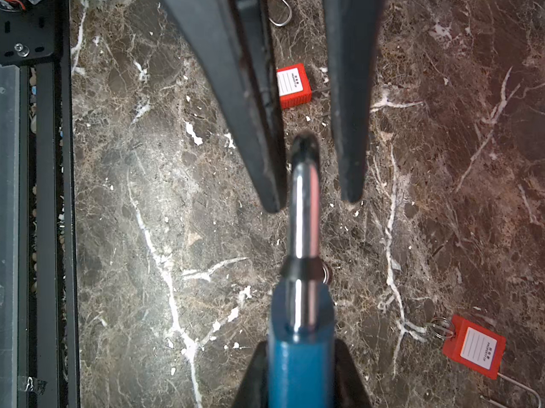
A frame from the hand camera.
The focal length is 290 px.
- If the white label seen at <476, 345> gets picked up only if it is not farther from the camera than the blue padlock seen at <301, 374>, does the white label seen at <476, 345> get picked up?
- No.
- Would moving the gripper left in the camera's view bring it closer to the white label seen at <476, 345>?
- No.
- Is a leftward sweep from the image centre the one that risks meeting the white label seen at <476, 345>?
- No.
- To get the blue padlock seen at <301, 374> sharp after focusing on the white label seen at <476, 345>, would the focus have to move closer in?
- Yes.
